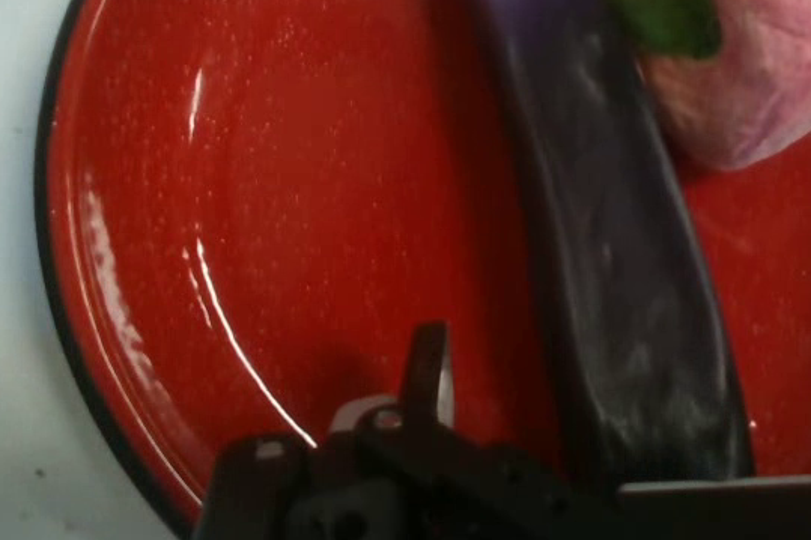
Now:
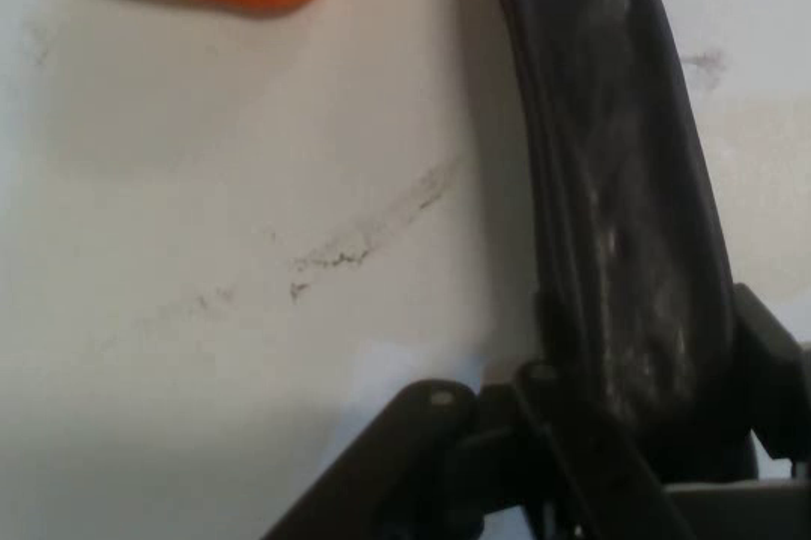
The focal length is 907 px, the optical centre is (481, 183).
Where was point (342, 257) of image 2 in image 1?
out of view
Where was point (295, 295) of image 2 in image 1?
out of view
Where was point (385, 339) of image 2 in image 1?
out of view
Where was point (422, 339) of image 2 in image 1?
out of view
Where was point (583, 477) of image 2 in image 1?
on the gripper
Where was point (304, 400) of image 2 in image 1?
out of view
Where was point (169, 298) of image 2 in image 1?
out of view
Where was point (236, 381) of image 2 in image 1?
out of view
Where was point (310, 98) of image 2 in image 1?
out of view
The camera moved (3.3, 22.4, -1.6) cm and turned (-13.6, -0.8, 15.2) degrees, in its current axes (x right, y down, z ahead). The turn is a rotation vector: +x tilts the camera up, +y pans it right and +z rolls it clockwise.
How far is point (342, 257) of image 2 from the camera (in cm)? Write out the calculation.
Match in image 1: out of view, so can't triangulate
Depth by eye ≈ 21.2 cm
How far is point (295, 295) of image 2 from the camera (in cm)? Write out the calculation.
Match in image 1: out of view, so can't triangulate
Depth by eye ≈ 20.9 cm
